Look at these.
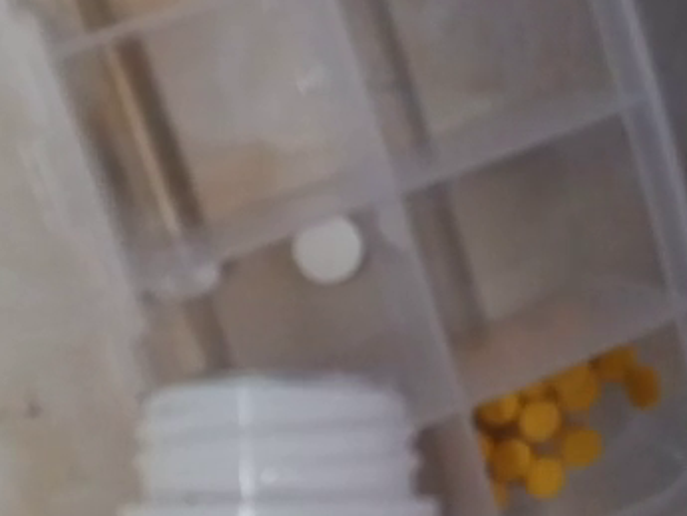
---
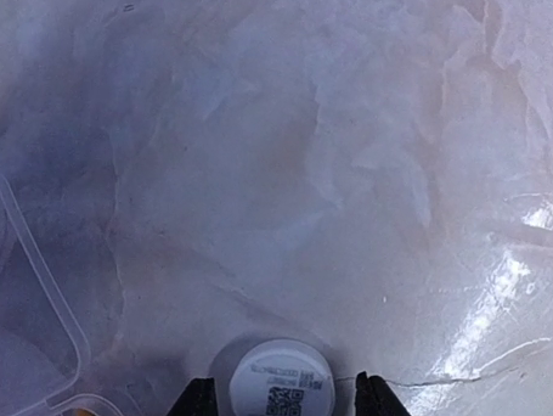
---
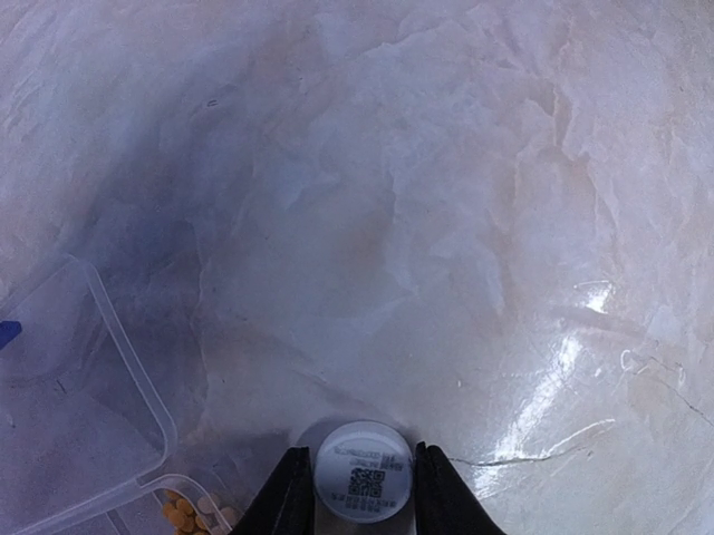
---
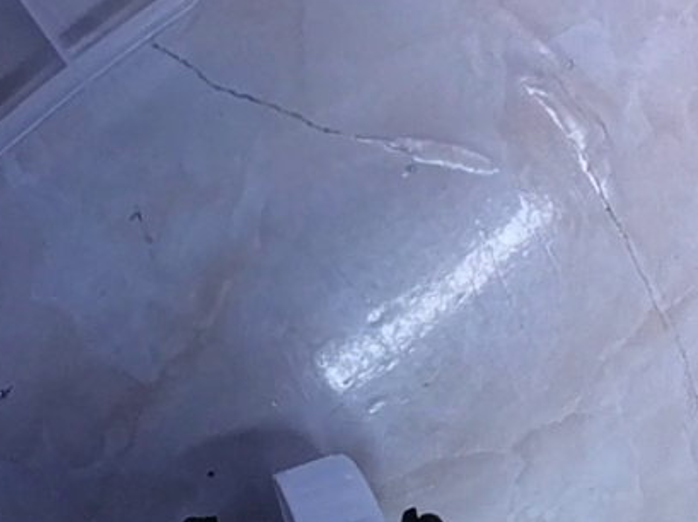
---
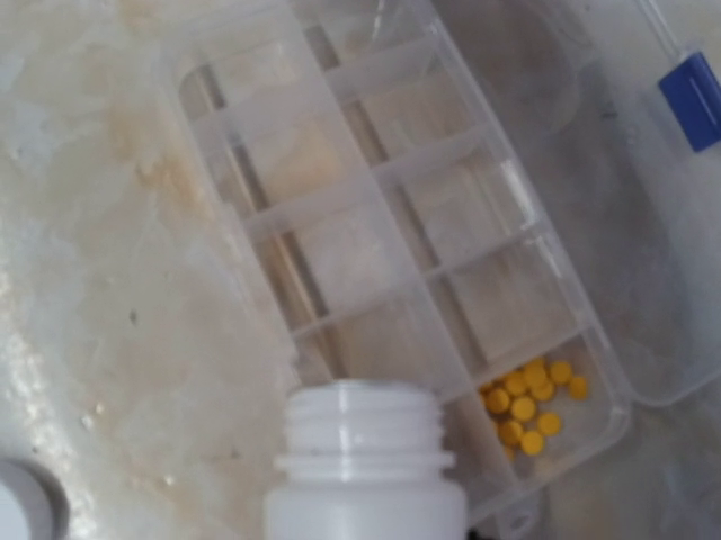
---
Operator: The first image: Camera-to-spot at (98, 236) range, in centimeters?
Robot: I'd estimate 11.8 cm.
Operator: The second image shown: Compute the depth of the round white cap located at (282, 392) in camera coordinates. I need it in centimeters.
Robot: Approximately 10.2 cm.
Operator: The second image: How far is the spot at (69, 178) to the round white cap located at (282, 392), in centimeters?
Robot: I'd say 8.3 cm.
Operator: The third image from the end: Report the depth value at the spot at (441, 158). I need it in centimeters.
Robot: Maybe 11.1 cm.
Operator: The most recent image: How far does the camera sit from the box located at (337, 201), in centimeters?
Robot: That's 13.8 cm.
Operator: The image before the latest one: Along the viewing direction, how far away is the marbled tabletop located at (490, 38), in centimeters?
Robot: Roughly 10.6 cm.
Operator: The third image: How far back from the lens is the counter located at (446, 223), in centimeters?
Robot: It's 10.8 cm away.
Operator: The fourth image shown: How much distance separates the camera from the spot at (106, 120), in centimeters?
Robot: It's 9.0 cm away.
